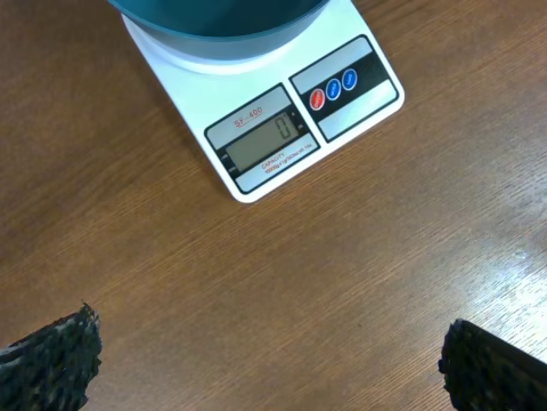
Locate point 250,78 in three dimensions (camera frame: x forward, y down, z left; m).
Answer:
(0.269, -0.092, 0.017)

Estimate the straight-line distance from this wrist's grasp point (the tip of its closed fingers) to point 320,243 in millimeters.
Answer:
195

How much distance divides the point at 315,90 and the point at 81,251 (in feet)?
0.697

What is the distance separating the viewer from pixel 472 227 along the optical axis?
11.51 inches

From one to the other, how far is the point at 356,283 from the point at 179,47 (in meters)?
0.205

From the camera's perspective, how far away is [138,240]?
0.923 ft

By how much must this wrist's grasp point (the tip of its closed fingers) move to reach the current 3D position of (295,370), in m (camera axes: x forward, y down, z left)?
(0.185, 0.091, -0.017)

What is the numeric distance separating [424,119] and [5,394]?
0.999 ft

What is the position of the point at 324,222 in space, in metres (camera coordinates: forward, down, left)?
(0.288, 0.013, -0.039)

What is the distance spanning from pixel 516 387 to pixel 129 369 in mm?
271

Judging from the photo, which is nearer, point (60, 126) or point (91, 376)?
point (91, 376)

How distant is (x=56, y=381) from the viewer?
0.078 m

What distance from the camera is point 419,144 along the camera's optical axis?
0.967ft

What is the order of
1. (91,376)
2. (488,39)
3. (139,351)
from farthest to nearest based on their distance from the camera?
1. (488,39)
2. (139,351)
3. (91,376)

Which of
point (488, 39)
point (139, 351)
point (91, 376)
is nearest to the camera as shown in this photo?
point (91, 376)

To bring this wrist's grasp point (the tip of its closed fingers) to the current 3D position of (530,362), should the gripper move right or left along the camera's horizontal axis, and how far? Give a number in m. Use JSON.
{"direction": "right", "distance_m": 0.050}

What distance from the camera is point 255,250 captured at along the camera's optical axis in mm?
284

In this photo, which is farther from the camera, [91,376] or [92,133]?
[92,133]

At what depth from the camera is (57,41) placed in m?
0.289

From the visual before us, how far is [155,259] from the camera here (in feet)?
0.922

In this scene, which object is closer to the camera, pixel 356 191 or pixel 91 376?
pixel 91 376

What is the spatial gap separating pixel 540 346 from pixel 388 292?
132mm

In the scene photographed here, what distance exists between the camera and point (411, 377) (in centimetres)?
28.3

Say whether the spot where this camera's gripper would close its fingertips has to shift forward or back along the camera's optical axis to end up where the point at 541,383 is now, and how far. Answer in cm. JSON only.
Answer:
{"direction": "back", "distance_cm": 3.1}

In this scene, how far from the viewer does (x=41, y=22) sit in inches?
11.40

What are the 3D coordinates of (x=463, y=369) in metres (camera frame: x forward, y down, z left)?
(0.090, 0.040, -0.047)

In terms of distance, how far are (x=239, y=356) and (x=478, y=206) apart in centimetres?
22.1
